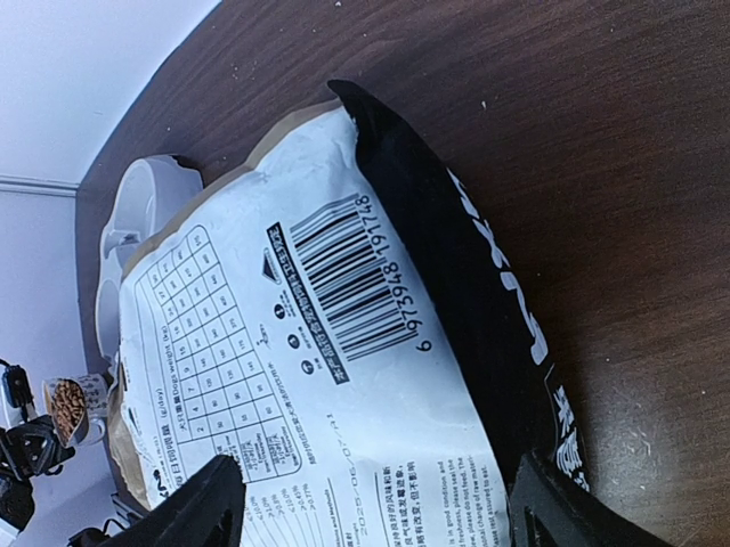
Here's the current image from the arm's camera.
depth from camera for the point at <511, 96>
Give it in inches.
Its depth is about 8.0 inches.
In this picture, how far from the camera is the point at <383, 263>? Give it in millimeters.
119 millimeters.
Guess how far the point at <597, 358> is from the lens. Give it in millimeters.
That's 178 millimeters.
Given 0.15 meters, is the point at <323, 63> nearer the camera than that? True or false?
False
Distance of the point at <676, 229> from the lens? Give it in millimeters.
About 154 millimeters from the camera.
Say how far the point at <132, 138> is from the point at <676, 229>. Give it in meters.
Approximately 0.660 meters.
